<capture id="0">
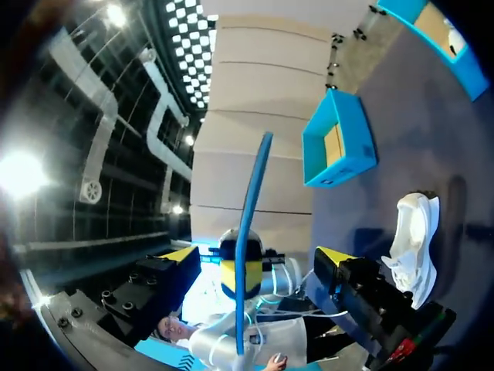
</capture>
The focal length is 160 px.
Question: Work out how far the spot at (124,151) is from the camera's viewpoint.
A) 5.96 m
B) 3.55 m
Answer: B) 3.55 m

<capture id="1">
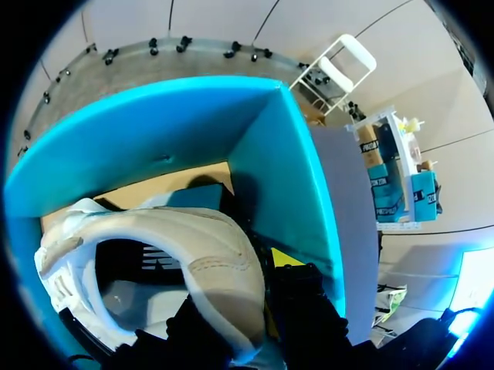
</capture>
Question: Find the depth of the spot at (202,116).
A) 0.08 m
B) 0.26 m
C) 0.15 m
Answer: A) 0.08 m

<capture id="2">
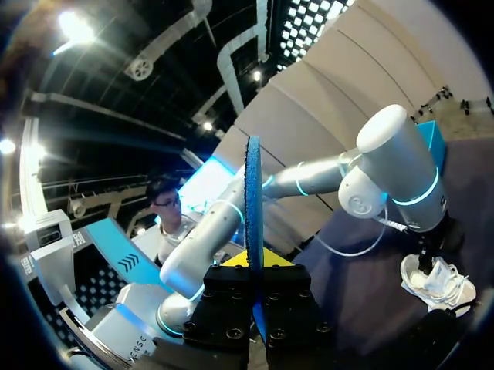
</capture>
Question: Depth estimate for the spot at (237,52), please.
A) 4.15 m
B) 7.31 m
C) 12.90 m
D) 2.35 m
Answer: A) 4.15 m

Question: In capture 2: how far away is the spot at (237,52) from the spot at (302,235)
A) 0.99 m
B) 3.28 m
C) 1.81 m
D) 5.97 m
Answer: D) 5.97 m

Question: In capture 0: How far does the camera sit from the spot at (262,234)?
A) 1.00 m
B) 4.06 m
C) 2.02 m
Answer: C) 2.02 m

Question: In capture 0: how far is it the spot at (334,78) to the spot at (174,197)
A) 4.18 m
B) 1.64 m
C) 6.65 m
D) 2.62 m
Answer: C) 6.65 m

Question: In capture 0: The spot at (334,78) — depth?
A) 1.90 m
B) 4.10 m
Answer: A) 1.90 m

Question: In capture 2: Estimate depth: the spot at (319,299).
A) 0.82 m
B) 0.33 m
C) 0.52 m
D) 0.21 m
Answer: C) 0.52 m

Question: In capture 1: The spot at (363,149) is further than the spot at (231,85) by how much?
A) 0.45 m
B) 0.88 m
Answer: B) 0.88 m

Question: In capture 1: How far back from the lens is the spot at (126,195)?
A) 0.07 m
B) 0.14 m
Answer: B) 0.14 m

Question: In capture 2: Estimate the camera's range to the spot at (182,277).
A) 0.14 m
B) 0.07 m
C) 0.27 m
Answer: C) 0.27 m

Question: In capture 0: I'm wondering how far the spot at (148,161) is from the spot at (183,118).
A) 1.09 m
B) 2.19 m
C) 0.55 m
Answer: B) 2.19 m

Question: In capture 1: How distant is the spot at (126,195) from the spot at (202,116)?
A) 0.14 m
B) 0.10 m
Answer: A) 0.14 m

